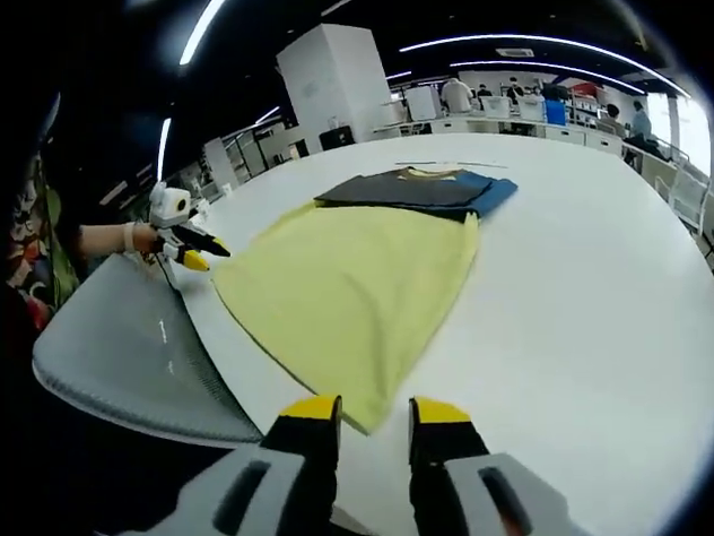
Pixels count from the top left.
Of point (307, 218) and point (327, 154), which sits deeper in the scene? Point (327, 154)
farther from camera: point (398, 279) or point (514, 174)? Point (514, 174)
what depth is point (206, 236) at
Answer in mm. 369 mm
